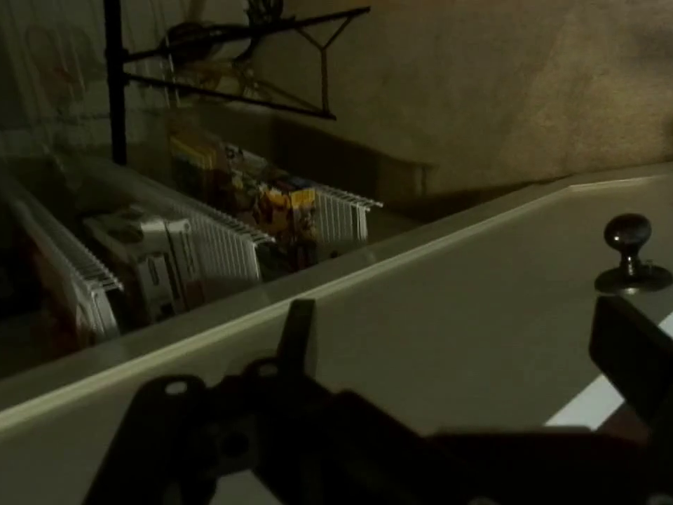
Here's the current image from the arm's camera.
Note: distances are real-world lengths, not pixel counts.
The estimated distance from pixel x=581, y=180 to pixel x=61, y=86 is 2.0 m.
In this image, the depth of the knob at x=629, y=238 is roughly 0.5 m.
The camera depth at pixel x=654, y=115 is 1.3 m.
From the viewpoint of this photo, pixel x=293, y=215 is 1.3 m away.
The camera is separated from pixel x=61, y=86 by 2.2 m.
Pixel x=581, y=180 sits 1.3 m from the camera.
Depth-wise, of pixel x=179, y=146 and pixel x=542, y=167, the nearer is pixel x=542, y=167.
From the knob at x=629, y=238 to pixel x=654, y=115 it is 1.0 m.
